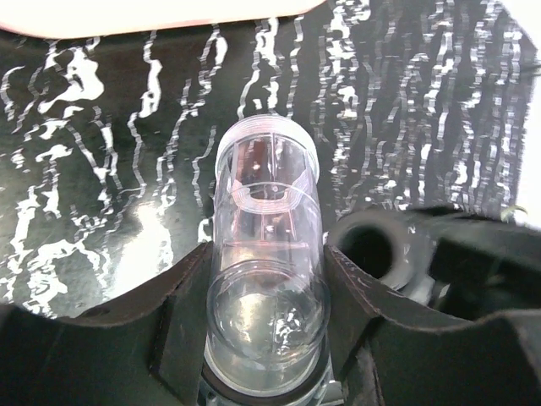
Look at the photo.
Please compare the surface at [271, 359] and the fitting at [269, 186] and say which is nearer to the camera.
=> surface at [271, 359]
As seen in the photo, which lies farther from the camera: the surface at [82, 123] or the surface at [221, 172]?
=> surface at [82, 123]
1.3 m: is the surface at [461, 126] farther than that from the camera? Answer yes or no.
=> no
